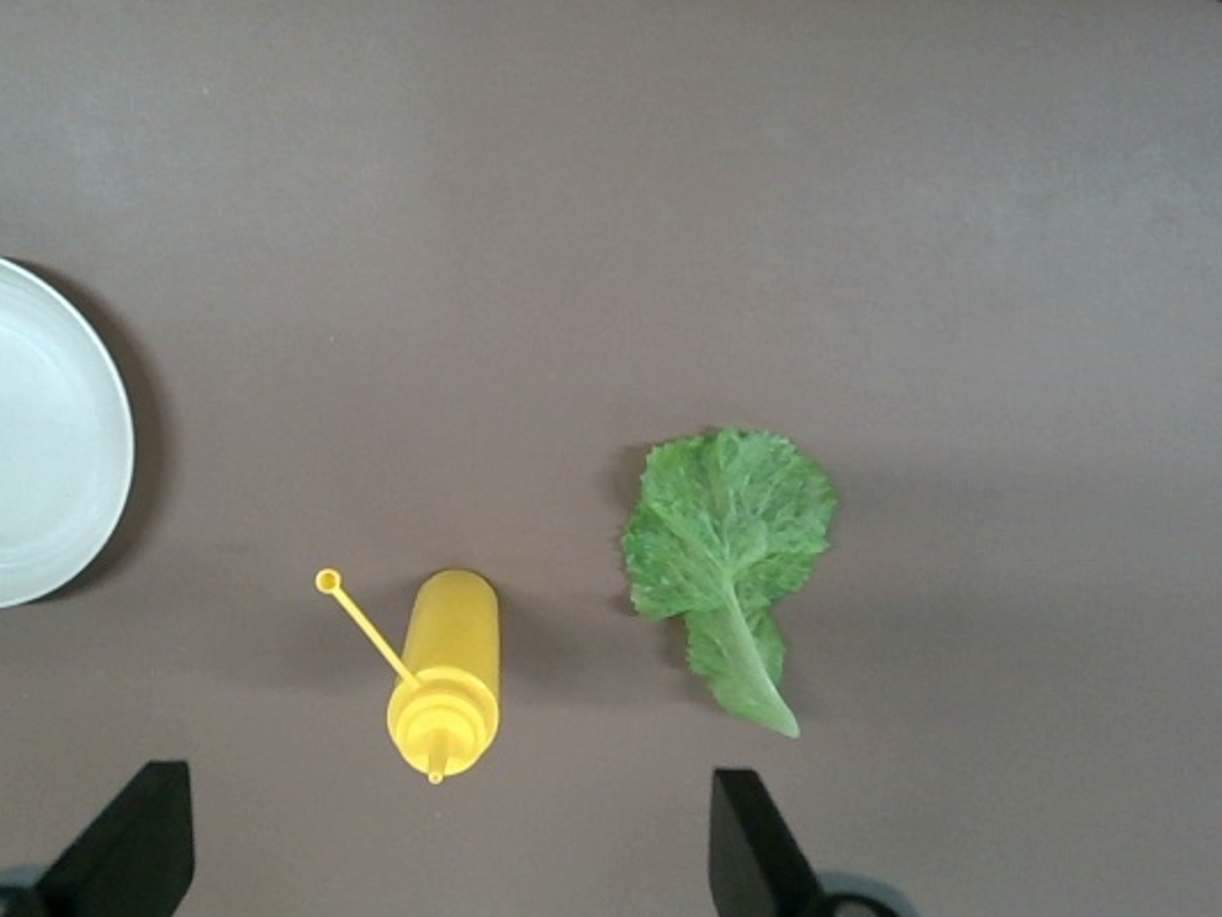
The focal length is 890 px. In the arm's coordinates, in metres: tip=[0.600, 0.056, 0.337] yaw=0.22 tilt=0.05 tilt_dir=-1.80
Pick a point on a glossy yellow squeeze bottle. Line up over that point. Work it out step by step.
Glossy yellow squeeze bottle: at (445, 679)
Spot straight below the gripper: (506, 471)
Error right in the picture ≈ -0.023 m
Error up in the picture ≈ -0.067 m
Picture right, in the arm's axes = (cos(yaw), sin(yaw)) = (cos(0.22), sin(0.22)) = (0.976, 0.218)
Picture up, in the arm's axes = (-sin(yaw), cos(yaw)) = (-0.218, 0.976)
Move = error right · picture right + error up · picture up = -0.023 · (0.976, 0.218) + (-0.067) · (-0.218, 0.976) = (-0.008, -0.070) m
New position = tip + move = (0.600, 0.056) + (-0.008, -0.070) = (0.592, -0.014) m
Length of the move = √((-0.008)² + (-0.070)²) = 0.070 m
Lined up already (within 0.02 m)? 0.070 ≥ 0.02, so no
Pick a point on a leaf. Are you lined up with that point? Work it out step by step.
Leaf: at (730, 555)
Spot straight below the gripper: (506, 471)
Error right in the picture ≈ 0.121 m
Error up in the picture ≈ -0.044 m
Picture right, in the arm's axes = (cos(yaw), sin(yaw)) = (cos(0.22), sin(0.22)) = (0.976, 0.218)
Picture up, in the arm's axes = (-sin(yaw), cos(yaw)) = (-0.218, 0.976)
Move = error right · picture right + error up · picture up = 0.121 · (0.976, 0.218) + (-0.044) · (-0.218, 0.976) = (0.128, -0.017) m
New position = tip + move = (0.600, 0.056) + (0.128, -0.017) = (0.728, 0.039) m
Length of the move = √(0.128² + (-0.017)²) = 0.129 m
Lined up (within 0.02 m)? 0.129 ≥ 0.02, so no
